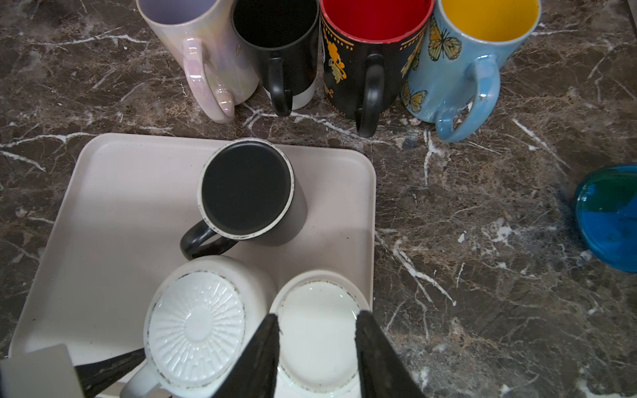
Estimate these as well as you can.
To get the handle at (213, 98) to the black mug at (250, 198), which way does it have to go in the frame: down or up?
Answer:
down
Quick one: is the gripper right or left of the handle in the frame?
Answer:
right
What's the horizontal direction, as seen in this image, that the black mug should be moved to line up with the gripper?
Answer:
right
